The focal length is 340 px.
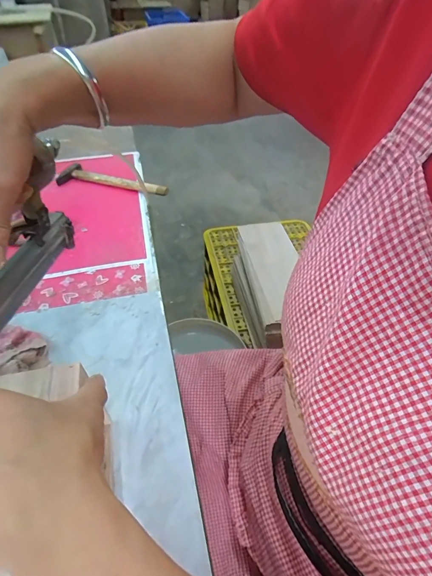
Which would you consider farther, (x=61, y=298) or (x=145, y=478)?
(x=61, y=298)

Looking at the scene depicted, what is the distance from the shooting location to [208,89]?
32.4cm

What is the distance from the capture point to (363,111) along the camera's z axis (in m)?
0.206

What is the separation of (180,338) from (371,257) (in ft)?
2.583

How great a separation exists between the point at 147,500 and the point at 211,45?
42.9 cm

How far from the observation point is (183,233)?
67.04 inches

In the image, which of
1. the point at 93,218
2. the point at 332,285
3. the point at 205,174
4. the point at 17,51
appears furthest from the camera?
the point at 205,174

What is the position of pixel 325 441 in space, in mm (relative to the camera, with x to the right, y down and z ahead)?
(60, 84, 183)

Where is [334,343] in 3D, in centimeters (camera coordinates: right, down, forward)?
(6.4, 3.0, 18.1)

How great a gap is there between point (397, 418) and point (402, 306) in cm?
5.3

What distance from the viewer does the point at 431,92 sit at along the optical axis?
0.550 ft

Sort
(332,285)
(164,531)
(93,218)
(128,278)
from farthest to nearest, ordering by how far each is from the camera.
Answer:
(93,218) → (128,278) → (164,531) → (332,285)

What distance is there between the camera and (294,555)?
0.309 metres

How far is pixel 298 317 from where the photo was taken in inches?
8.81

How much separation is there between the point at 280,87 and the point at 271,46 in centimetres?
2.9

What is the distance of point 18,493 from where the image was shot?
6.43 inches

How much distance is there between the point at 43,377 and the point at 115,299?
230mm

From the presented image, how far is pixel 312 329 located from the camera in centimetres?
20.9

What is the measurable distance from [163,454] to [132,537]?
0.199 meters

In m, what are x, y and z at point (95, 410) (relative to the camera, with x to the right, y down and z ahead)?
(-0.081, 0.083, 0.226)

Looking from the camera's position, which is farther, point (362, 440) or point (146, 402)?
point (146, 402)

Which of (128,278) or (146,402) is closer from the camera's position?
(146,402)

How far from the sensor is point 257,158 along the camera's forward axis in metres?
2.316
